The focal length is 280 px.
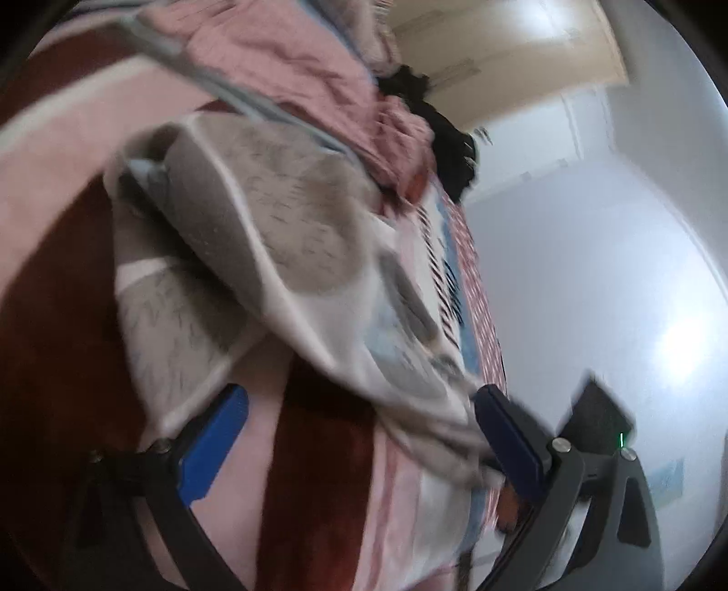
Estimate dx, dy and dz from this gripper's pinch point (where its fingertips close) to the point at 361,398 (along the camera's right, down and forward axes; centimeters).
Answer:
(0.0, 2.4, 4.0)

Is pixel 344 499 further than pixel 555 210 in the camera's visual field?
No

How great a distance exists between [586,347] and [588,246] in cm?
90.0

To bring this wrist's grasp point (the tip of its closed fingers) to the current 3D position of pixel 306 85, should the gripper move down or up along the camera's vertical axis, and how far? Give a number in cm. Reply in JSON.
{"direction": "up", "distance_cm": 24.3}

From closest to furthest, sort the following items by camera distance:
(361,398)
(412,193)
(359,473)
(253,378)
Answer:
1. (253,378)
2. (359,473)
3. (361,398)
4. (412,193)

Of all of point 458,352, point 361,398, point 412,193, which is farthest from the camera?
point 458,352

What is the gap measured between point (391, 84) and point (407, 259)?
0.883 meters

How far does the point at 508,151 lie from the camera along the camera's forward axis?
223.7 centimetres

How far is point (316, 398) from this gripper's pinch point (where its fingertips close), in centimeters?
2.9

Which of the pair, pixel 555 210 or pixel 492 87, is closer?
pixel 492 87

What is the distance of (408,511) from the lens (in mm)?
170

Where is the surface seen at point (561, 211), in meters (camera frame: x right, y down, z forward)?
(1.895, -0.903, 2.041)

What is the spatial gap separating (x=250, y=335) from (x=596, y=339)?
84.12 inches

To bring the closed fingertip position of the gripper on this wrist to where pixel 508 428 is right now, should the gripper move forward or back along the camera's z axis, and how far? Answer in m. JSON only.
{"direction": "back", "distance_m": 0.051}

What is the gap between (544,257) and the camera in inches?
77.99

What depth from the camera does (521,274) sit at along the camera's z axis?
207.3 centimetres

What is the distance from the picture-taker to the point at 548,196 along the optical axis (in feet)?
7.264

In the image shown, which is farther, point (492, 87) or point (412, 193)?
point (492, 87)

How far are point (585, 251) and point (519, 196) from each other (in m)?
1.044

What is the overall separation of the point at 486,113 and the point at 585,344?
5.888ft

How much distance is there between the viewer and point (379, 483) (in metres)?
0.155

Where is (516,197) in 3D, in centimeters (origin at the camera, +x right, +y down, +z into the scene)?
(165.1, -115.8, 248.4)

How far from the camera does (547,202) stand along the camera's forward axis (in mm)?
2204

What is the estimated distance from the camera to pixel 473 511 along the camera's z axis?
26.5cm

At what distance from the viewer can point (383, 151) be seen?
0.266m

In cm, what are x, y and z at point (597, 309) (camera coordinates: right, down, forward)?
(171.0, 2.7, 149.1)

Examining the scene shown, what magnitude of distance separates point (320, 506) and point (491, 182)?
319.1 centimetres
